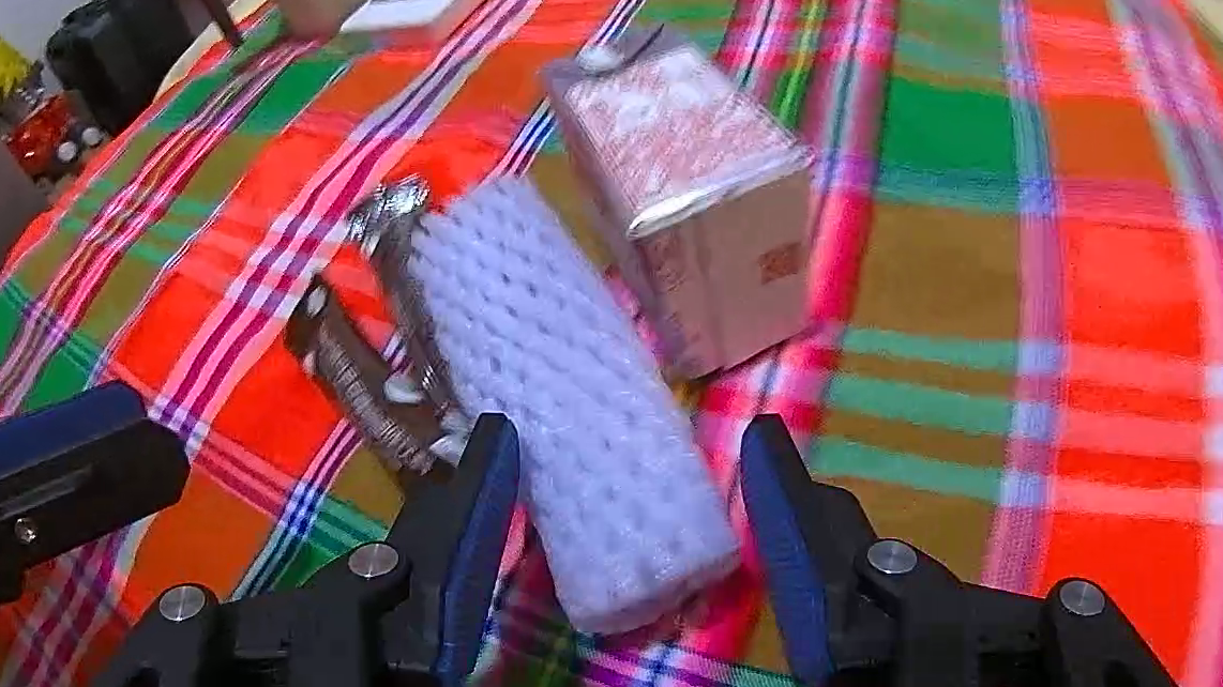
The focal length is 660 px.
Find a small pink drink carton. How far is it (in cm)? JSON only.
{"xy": [693, 194], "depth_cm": 11.9}
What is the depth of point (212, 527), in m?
0.15
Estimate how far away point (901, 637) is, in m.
0.06
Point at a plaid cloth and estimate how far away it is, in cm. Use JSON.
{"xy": [1012, 310], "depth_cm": 13.9}
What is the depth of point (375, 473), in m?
0.15
